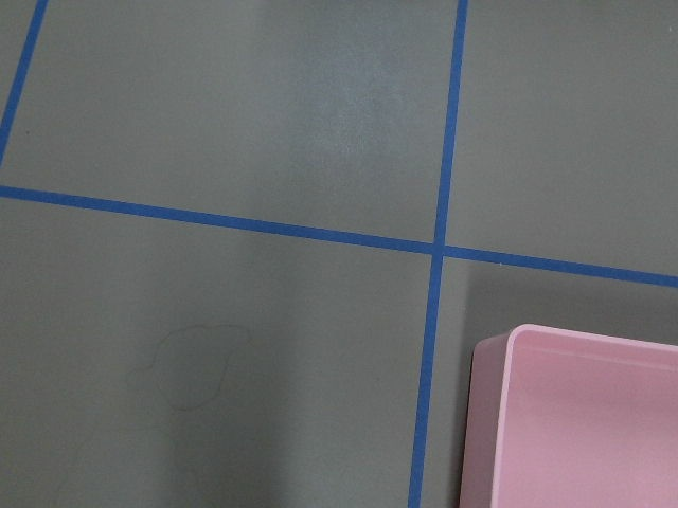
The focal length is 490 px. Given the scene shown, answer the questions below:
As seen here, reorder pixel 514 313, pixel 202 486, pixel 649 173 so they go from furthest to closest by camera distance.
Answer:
pixel 649 173 > pixel 514 313 > pixel 202 486

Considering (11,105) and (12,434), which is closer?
(12,434)

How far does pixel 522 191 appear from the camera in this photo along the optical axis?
0.451m

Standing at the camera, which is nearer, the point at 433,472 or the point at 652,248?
the point at 433,472

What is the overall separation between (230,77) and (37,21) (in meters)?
0.192

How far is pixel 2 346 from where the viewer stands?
0.410m

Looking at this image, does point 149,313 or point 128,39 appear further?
point 128,39

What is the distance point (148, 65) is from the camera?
0.458 meters

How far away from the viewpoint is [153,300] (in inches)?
16.57

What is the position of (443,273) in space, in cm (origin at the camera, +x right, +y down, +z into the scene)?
(9.1, 1.9, 43.5)

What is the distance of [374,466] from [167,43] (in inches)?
16.70

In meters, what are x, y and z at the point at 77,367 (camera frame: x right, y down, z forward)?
(-0.219, 0.097, 0.409)

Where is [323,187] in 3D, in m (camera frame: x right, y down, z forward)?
(-0.015, -0.059, 0.444)

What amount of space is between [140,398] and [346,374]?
0.173 metres

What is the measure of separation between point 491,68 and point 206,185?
292 mm

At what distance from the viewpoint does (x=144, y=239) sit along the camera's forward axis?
43.0cm

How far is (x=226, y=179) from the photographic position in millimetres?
442

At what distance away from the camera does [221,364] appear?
414 mm

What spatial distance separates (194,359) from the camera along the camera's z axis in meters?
0.414

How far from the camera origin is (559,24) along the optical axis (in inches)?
19.02

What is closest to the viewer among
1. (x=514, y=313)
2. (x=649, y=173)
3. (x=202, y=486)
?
(x=202, y=486)

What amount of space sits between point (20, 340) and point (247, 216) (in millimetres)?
216

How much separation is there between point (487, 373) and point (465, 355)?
59mm
